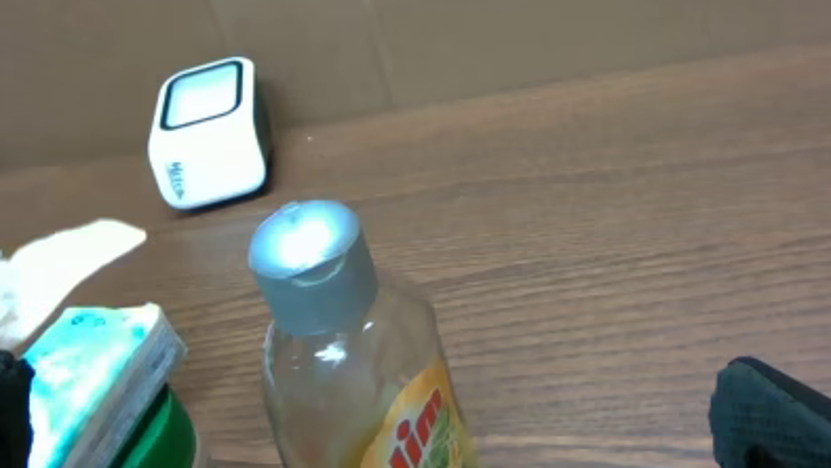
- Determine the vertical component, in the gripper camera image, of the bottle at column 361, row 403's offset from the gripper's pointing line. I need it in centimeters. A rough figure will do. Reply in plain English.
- Relative to where the jaws point in the wrist view, the bottle at column 361, row 403 is 7 cm down.
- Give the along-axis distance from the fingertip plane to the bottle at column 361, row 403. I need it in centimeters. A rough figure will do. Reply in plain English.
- Looking down the gripper's axis, the fingertips are behind the bottle at column 361, row 403 by 7 cm.
